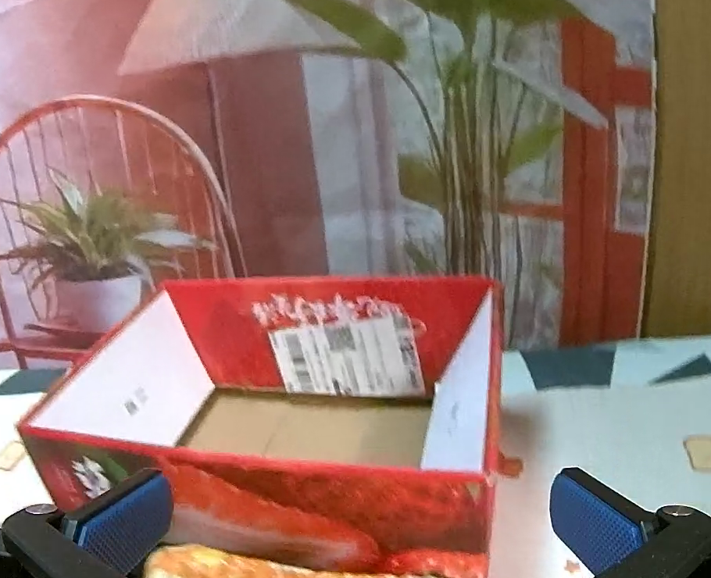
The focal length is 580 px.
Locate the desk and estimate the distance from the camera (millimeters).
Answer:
(702,408), 457 millimeters

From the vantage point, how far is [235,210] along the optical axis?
2.275 ft

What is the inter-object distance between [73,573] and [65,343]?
846 millimetres

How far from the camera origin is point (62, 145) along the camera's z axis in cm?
67.3

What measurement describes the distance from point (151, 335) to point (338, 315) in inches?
6.60

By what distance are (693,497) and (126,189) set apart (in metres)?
0.69

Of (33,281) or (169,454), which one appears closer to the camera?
(169,454)

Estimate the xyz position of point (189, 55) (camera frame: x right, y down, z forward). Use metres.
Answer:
(-0.188, -0.269, 0.611)

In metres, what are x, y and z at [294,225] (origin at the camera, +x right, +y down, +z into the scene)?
(-0.072, -0.077, 0.696)

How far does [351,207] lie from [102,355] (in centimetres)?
34.6

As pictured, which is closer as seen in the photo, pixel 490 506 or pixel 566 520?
pixel 566 520

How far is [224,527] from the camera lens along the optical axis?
1.038 feet

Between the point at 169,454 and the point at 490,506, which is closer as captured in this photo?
the point at 490,506

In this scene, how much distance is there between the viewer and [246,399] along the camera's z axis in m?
0.55

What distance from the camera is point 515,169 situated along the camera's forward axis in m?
0.63

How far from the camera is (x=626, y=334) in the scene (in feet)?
2.24

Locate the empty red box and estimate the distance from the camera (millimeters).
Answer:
(311, 494), 286 millimeters

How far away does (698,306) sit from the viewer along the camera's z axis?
62.0 cm

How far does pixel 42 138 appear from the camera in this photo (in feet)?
2.20
